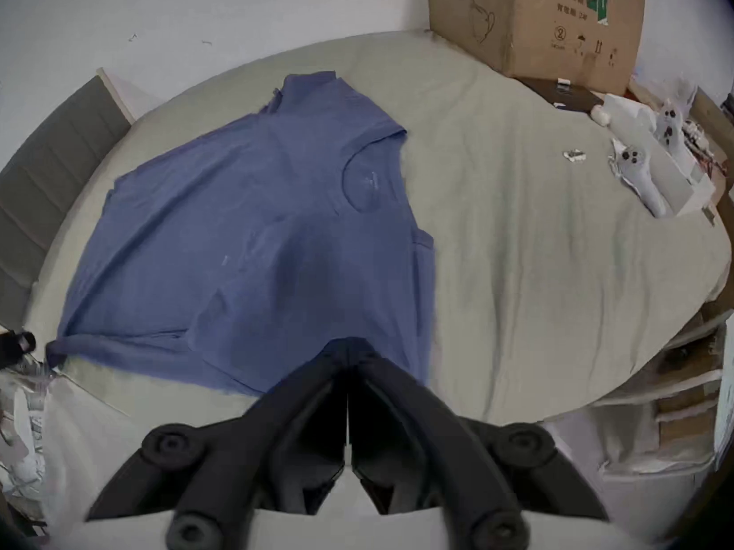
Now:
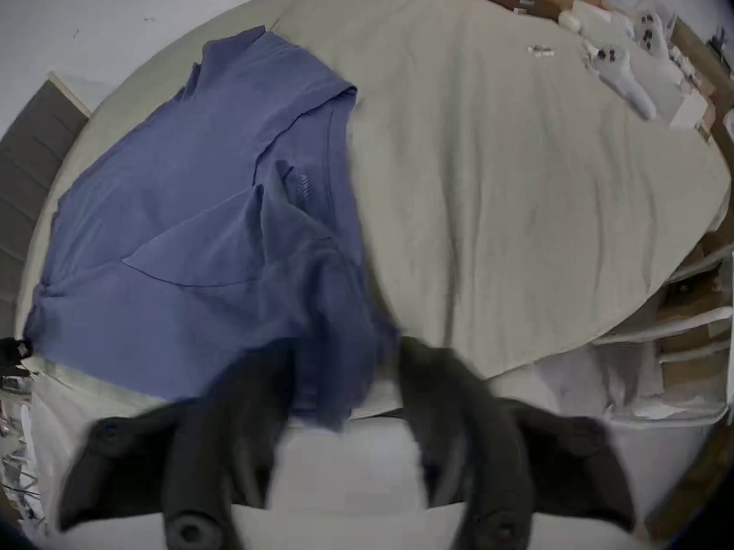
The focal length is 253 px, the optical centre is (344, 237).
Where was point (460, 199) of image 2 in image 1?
[504, 297]
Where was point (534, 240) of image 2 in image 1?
[551, 329]
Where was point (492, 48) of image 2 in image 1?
[535, 149]
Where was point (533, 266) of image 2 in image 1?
[549, 348]
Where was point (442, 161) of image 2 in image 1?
[493, 264]
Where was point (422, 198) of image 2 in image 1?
[477, 294]
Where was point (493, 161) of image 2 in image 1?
[530, 266]
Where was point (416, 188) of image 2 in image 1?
[474, 285]
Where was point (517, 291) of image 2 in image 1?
[535, 366]
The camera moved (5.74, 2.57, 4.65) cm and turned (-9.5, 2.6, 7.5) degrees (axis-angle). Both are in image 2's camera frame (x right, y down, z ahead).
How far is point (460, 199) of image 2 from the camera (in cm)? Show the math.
Match in image 1: (504, 297)
Lens distortion: too large to triangulate
Estimated depth ≈ 14.8 cm
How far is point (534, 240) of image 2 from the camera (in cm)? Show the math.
Match in image 1: (551, 329)
Lens distortion: too large to triangulate
Estimated depth ≈ 12.8 cm
